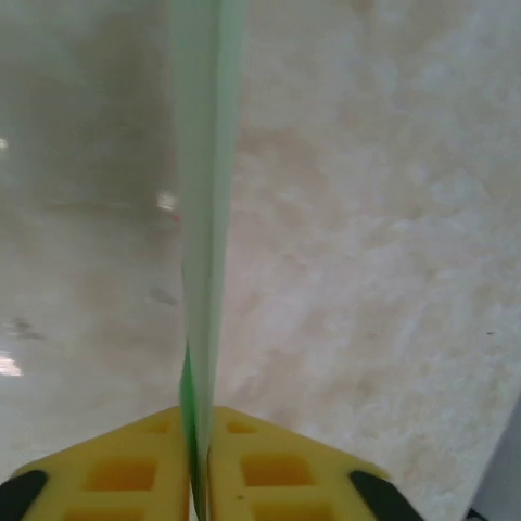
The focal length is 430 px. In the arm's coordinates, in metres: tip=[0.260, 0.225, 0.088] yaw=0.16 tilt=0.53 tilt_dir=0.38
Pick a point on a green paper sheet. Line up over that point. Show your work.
Green paper sheet: pixel (205, 26)
Where the gripper would land: (90, 297)
Error right in the picture ≈ 0.050 m
Error up in the picture ≈ 0.094 m
Picture right, in the arm's axes = (cos(yaw), sin(yaw)) = (cos(0.16), sin(0.16)) = (0.987, 0.159)
Picture up, in the arm's axes = (-sin(yaw), cos(yaw)) = (-0.159, 0.987)
Move = error right * picture right + error up * picture up = 0.050 * (0.987, 0.159) + 0.094 * (-0.159, 0.987) = (0.034, 0.101) m
New position = tip + move = (0.260, 0.225) + (0.034, 0.101) = (0.294, 0.326) m
Length of the move = sqrt(0.034^2 + 0.101^2) = 0.107 m
Lined up already (within 0.02 m)? 0.107 >= 0.02, so no
